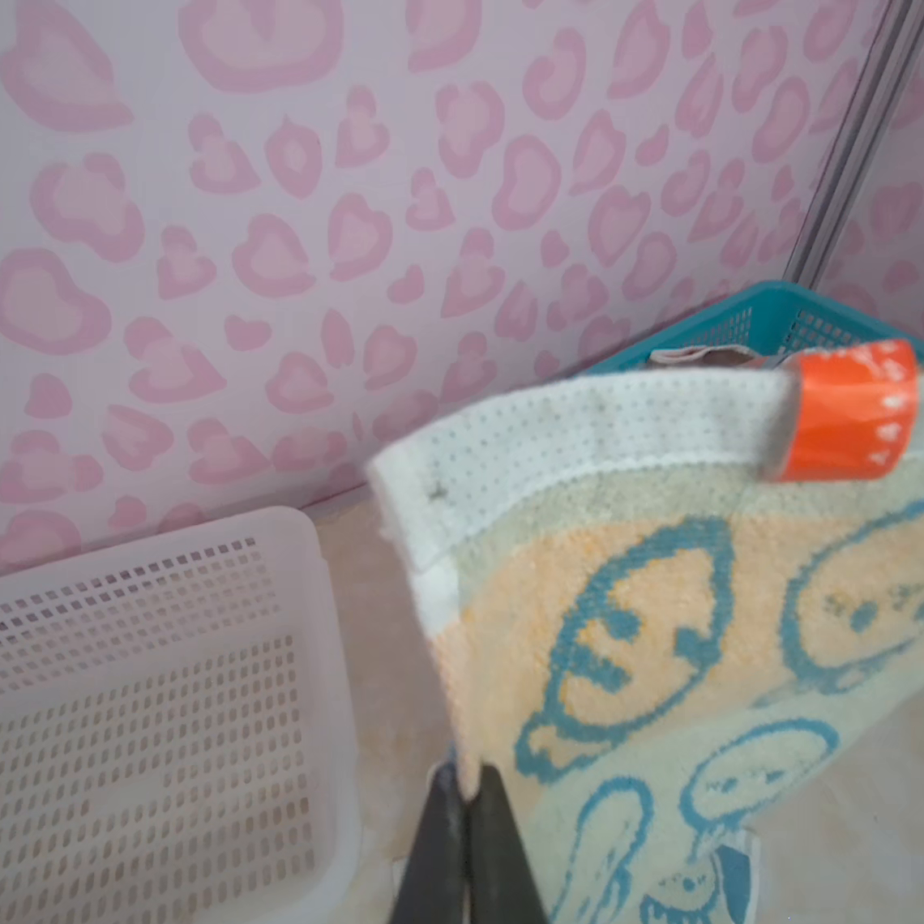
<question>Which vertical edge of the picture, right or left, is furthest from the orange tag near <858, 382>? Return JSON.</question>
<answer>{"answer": "left"}</answer>
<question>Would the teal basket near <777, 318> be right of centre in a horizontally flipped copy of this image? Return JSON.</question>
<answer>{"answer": "no"}</answer>
